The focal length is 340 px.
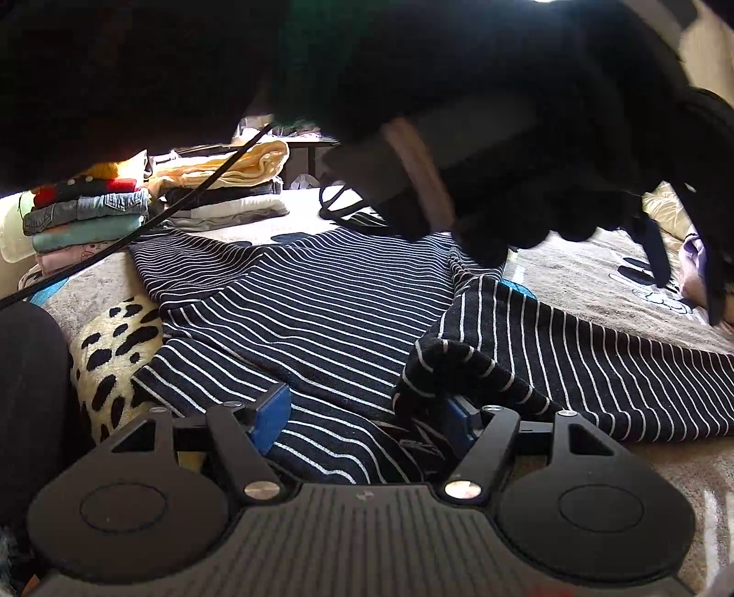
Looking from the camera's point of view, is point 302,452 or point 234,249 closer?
point 302,452

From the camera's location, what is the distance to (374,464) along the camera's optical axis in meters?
0.125

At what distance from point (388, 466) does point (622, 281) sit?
0.433 meters

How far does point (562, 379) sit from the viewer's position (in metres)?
0.178

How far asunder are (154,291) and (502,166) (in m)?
0.288

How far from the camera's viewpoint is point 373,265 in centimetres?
34.3

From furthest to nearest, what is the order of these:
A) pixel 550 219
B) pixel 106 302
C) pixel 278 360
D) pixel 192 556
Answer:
pixel 106 302
pixel 278 360
pixel 550 219
pixel 192 556

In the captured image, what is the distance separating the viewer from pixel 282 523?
47mm

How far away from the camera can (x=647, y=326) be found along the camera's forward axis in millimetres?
252

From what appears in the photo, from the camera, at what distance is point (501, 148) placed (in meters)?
0.091

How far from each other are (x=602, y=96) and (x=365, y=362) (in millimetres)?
172

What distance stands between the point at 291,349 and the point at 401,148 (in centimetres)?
13.9

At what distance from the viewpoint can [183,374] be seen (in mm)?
166

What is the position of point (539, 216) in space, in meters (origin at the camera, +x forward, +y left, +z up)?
(0.098, -0.058, 0.031)

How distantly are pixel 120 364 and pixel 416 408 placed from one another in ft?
0.674

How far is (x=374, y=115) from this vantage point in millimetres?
97

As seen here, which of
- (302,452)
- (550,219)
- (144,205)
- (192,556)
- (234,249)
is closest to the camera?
(192,556)

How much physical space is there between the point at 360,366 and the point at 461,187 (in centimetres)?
12.0

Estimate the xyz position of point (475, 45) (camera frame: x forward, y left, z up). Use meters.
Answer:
(0.073, -0.033, 0.077)

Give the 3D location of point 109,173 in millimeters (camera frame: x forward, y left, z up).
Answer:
(388, 389, 210)

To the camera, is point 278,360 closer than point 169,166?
Yes

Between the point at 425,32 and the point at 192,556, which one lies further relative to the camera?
the point at 425,32

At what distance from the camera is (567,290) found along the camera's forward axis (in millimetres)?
325
